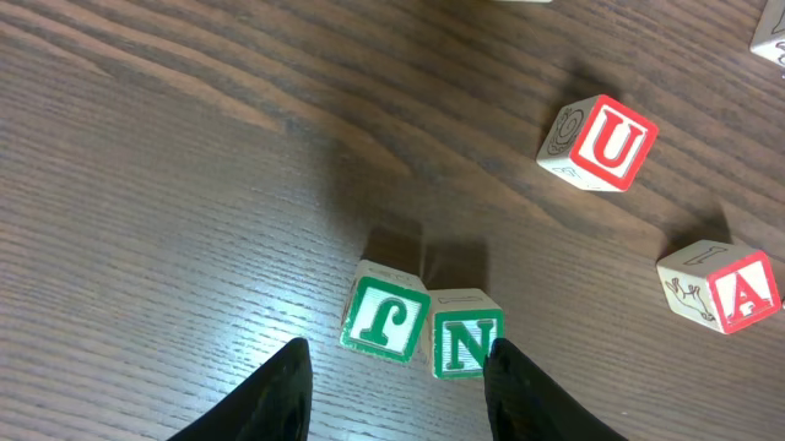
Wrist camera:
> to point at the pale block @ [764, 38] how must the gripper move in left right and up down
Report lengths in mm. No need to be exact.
right 177 mm, then up 68 mm
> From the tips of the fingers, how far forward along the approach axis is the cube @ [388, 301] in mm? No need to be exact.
around 56 mm
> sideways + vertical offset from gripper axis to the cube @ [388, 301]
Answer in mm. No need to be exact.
left 2 mm, then down 25 mm
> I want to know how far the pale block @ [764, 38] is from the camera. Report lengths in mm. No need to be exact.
around 189 mm
